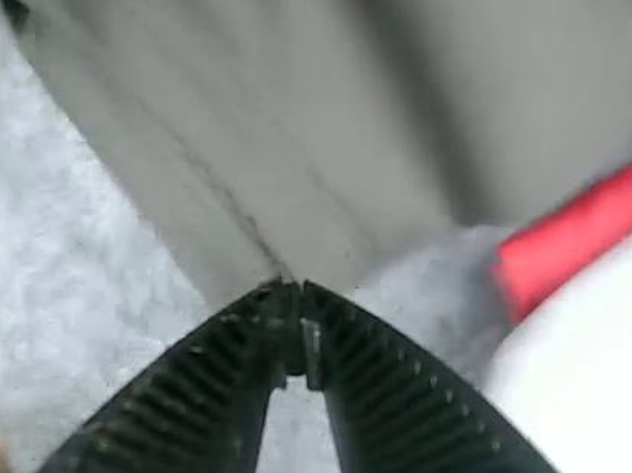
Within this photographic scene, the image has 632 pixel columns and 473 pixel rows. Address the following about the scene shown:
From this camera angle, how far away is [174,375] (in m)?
0.107

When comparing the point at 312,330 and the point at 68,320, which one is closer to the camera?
the point at 312,330

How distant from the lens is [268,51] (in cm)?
14.4

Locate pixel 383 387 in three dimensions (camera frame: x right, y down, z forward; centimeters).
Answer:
(1.0, 2.3, 10.7)

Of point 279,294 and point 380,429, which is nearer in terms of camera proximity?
point 380,429

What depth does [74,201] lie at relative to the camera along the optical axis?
0.533ft

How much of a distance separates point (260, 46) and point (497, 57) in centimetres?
4.9

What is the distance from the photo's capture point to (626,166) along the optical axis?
152 millimetres

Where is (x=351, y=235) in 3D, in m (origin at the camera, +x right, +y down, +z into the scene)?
(0.008, 0.000, 0.163)

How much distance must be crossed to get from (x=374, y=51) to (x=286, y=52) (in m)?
0.018

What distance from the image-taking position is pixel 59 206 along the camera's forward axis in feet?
0.536

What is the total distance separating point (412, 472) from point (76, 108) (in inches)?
4.18

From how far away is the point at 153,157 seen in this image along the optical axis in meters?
0.157

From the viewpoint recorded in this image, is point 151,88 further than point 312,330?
Yes

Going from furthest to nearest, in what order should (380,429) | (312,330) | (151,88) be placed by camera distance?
(151,88), (312,330), (380,429)

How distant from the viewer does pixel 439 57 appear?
0.144 metres

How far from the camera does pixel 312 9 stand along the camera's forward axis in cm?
14.0

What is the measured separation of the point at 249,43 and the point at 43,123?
1.93 inches

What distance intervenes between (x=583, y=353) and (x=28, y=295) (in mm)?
132

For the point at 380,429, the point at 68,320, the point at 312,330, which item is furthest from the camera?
the point at 68,320

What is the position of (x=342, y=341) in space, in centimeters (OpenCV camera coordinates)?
(0.4, 1.8, 12.0)

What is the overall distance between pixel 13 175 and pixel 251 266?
0.187 ft

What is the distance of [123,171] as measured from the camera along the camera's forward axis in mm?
159
